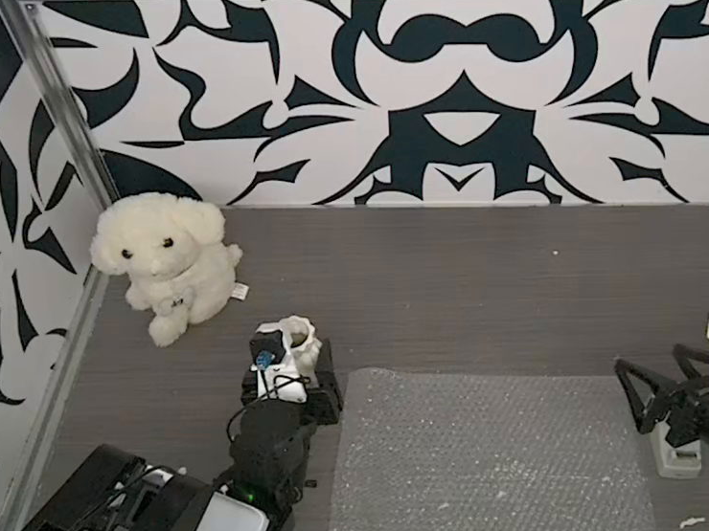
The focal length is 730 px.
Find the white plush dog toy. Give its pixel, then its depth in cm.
(173, 256), 95.0 cm
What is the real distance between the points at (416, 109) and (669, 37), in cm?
38.3
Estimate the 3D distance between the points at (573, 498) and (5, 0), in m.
0.974
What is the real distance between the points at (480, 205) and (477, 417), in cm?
43.0
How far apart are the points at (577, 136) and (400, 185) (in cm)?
30.5
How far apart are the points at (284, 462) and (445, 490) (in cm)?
27.6
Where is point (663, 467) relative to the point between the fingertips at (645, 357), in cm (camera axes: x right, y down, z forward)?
5.8, 15.2, 11.7
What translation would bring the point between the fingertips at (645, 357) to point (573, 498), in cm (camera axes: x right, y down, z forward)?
-5.9, 18.8, 10.2
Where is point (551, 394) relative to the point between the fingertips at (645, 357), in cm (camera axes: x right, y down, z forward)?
-7.1, 7.2, 19.8
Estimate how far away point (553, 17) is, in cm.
101.0
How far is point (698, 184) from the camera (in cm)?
124.7
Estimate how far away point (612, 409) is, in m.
0.987
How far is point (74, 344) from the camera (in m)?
1.122
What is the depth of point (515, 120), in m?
1.136
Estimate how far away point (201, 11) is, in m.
0.991
